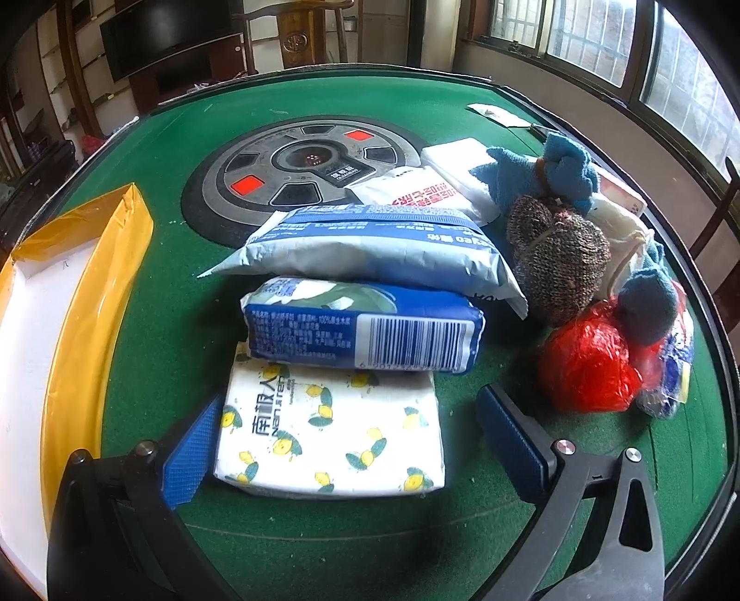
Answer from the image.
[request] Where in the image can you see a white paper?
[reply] 497,116
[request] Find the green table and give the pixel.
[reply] 185,324
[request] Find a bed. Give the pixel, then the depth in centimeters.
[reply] I don't see any bed in this image.
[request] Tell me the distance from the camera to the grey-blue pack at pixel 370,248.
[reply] 9.6 cm.
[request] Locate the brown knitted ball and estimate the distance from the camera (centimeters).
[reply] 558,257, 10.2 cm
